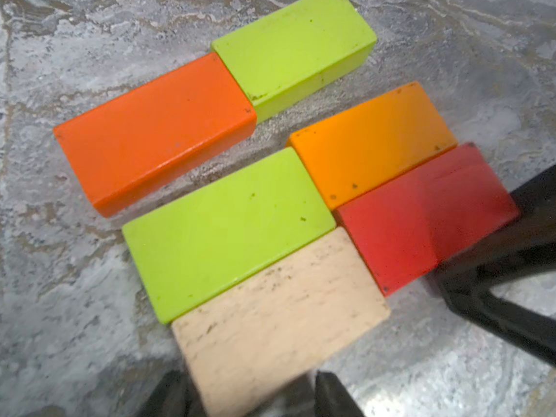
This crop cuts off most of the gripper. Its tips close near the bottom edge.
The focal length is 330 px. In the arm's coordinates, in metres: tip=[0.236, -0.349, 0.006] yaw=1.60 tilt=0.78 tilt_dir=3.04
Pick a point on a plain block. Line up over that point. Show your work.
Plain block: pixel (277, 317)
Spot straight below the gripper: (252, 391)
Error right in the image ≈ 0.005 m
Error up in the image ≈ 0.020 m
Image right, in the arm's axes = (cos(yaw), sin(yaw)) = (cos(1.60), sin(1.60)) = (-0.029, 1.000)
Image up, in the arm's axes = (-sin(yaw), cos(yaw)) = (-1.000, -0.029)
Move = error right * image right + error up * image up = 0.005 * (-0.029, 1.000) + 0.020 * (-1.000, -0.029) = (-0.020, 0.004) m
New position = tip + move = (0.236, -0.349) + (-0.020, 0.004) = (0.216, -0.345) m
Length of the move = sqrt((-0.020)^2 + 0.004^2) = 0.02040 m
Lined up before the move (within 0.02 m)? 0.02040 >= 0.02, so no
